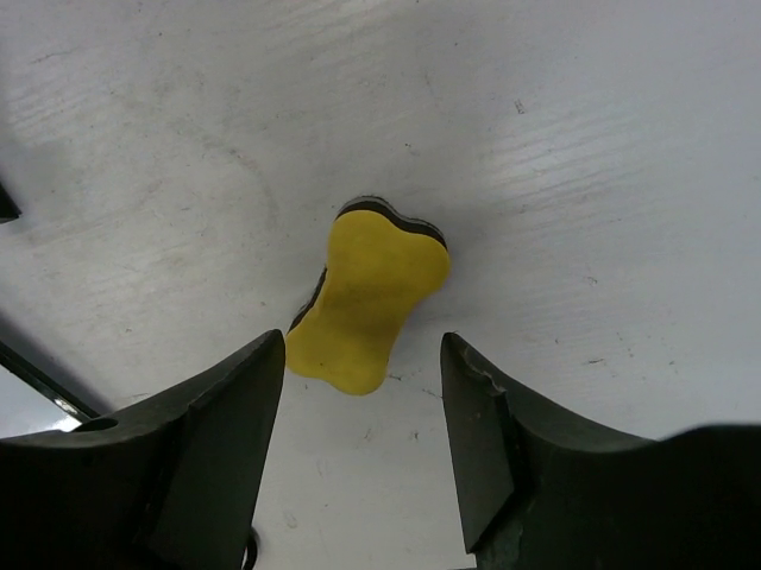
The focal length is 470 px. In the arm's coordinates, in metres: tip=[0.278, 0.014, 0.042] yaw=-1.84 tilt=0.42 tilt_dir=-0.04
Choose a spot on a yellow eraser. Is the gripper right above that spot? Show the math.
Yellow eraser: at (369, 306)
Going straight down, the gripper lands at: (367, 318)
Gap right in the picture ≈ 0.001 m
Gap up in the picture ≈ 0.004 m
Picture right, in the arm's axes = (cos(yaw), sin(yaw)) = (cos(-1.84), sin(-1.84)) = (-0.266, -0.964)
Picture up, in the arm's axes = (-sin(yaw), cos(yaw)) = (0.964, -0.266)
Move = gap right · picture right + gap up · picture up = 0.001 · (-0.266, -0.964) + 0.004 · (0.964, -0.266) = (0.004, -0.002) m
Goal = tip + move = (0.278, 0.014) + (0.004, -0.002) = (0.282, 0.012) m
Length of the move = √(0.004² + (-0.002)²) = 0.004 m
Lined up (within 0.02 m)? 0.004 < 0.02, so yes
